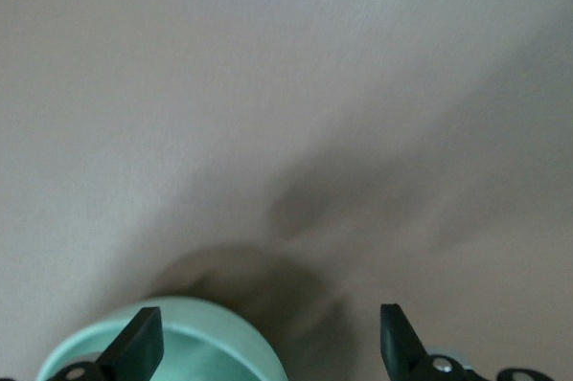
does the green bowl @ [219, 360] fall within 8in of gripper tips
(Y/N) Y.
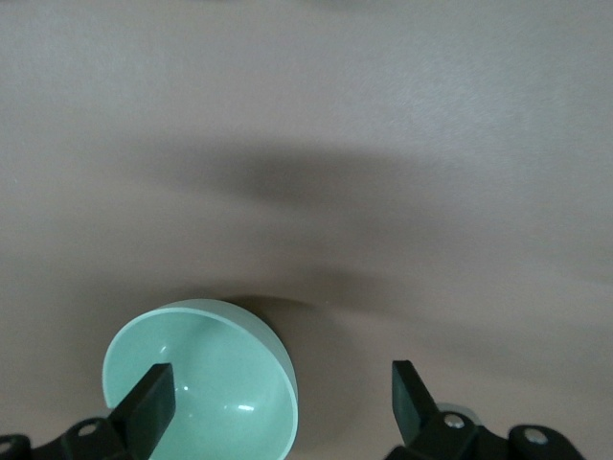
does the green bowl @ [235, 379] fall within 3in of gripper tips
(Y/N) N.
